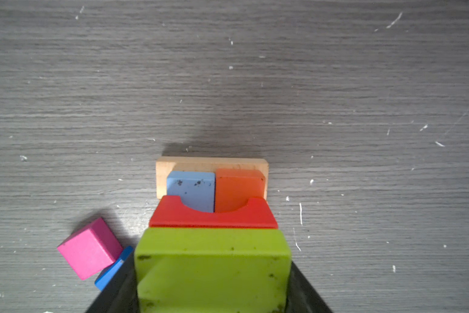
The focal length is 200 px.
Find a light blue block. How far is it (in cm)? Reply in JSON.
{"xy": [192, 190], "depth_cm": 12.1}
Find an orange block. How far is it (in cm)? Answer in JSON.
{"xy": [239, 190], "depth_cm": 12.1}
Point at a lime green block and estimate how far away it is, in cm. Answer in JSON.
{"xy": [212, 270], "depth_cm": 7.8}
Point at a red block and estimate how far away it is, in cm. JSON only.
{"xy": [212, 218], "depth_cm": 9.7}
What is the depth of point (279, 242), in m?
0.083
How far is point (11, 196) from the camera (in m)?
0.149
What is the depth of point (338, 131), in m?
0.142
